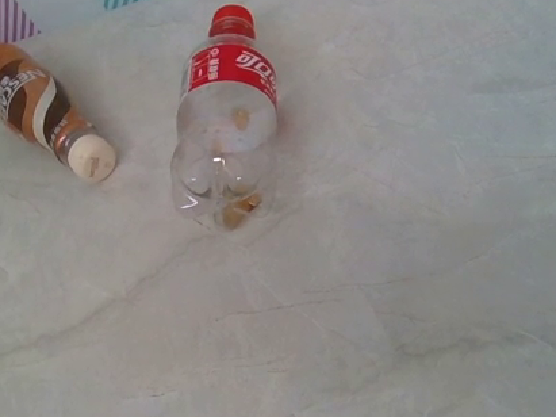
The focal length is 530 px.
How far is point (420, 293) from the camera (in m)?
0.265
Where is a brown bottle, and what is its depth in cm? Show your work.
Position in the image: (14, 85)
Edge pixels: (24, 136), (64, 92)
Apparent size = √((64 - 24)² + (136 - 92)²) = 59 px
True size ≈ 4.6 cm
Distance from the camera = focal length · true size / apparent size = 530 · 4.6 / 59 = 41.3 cm
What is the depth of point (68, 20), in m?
0.552
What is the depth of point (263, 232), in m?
0.322
